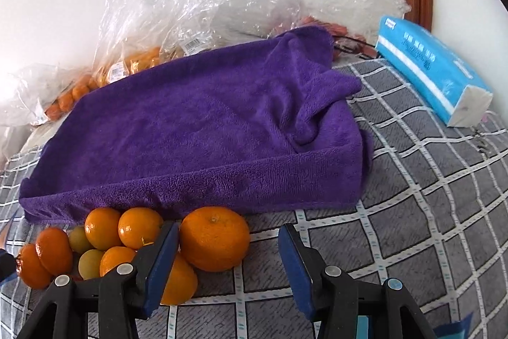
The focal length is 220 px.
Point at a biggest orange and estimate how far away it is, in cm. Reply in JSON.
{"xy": [215, 238], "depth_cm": 10.7}
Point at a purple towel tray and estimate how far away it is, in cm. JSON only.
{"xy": [209, 127], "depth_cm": 20.5}
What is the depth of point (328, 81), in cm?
15.1
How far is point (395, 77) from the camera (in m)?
0.181
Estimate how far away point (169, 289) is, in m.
0.104
